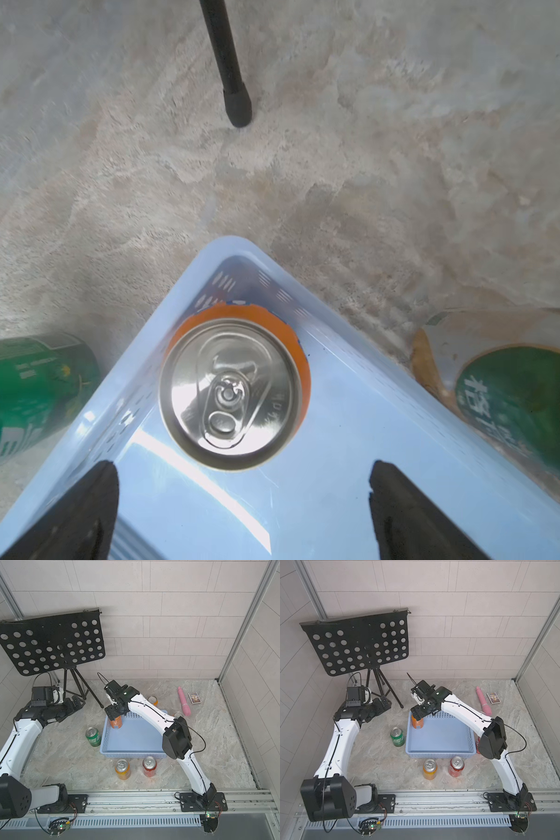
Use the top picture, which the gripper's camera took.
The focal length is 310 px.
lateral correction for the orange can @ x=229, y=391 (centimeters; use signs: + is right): -0.6
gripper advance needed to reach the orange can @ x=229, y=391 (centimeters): 3.2
